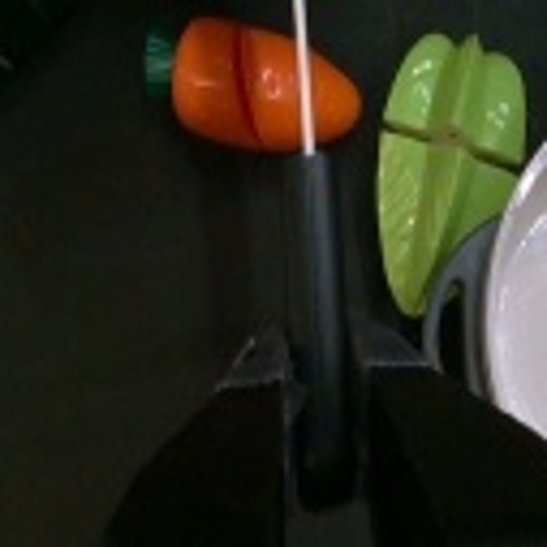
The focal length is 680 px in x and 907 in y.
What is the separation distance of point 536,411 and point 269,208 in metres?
0.117

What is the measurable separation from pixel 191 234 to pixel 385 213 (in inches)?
3.22

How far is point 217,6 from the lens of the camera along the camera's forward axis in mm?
283

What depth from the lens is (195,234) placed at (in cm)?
27.5

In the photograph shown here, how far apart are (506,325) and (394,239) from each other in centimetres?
5.1

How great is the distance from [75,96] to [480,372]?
0.185 m

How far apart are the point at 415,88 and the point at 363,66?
1.58 inches

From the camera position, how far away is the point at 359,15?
272 millimetres

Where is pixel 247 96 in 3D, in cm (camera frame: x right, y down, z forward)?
(-0.9, -4.8, 24.6)

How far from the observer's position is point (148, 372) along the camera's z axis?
0.893 ft

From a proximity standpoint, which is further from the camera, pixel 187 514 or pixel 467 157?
pixel 467 157

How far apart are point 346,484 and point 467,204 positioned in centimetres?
12.5

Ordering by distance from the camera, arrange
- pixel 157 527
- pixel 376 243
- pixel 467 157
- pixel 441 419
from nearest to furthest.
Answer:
1. pixel 157 527
2. pixel 441 419
3. pixel 467 157
4. pixel 376 243

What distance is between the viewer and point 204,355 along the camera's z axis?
270 mm

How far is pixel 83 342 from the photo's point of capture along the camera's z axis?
27.7 centimetres

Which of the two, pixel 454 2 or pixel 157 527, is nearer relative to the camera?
pixel 157 527

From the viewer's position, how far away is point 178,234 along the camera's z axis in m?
0.276

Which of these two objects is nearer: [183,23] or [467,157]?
[467,157]

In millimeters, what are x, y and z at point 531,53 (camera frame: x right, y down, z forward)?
(101, -64, 261)

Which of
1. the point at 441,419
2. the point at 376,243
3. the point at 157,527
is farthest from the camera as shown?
the point at 376,243

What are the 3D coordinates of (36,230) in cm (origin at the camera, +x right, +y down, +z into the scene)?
(-9.9, -1.3, 28.4)

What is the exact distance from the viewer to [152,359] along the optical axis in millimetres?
272

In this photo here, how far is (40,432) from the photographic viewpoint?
0.276 m
